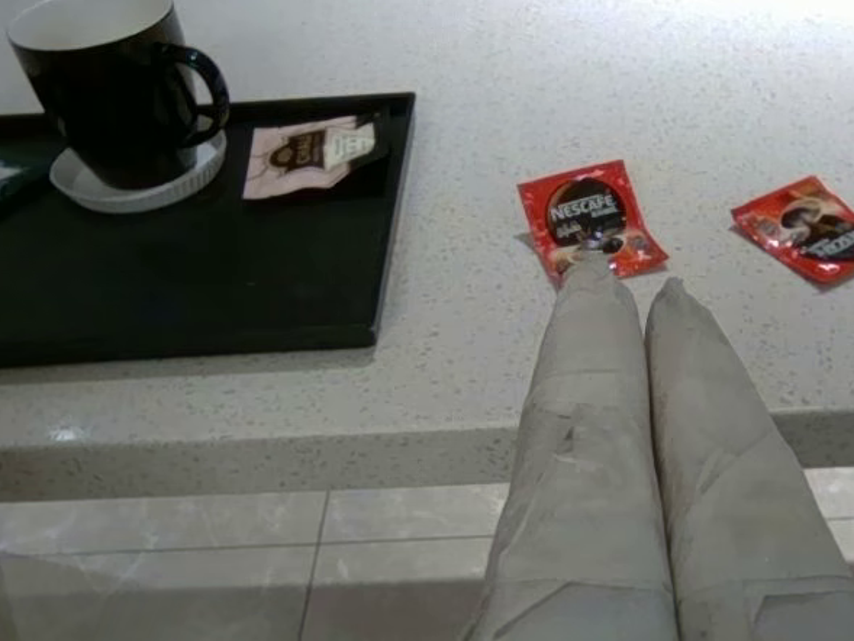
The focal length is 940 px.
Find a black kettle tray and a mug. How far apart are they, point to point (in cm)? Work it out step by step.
Black kettle tray: at (57, 283), depth ≈ 50.9 cm
Mug: at (109, 63), depth ≈ 50.5 cm
Difference in the image plane ≈ 12.3 cm
Depth difference = 50.9 - 50.5 = 0.4 cm
Straight-line distance = √(difference in the image plane² + depth difference²) = √(12.3² + 0.4²) = 12.3 cm
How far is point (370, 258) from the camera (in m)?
0.515
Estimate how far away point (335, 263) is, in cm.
51.4
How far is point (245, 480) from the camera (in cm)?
44.0
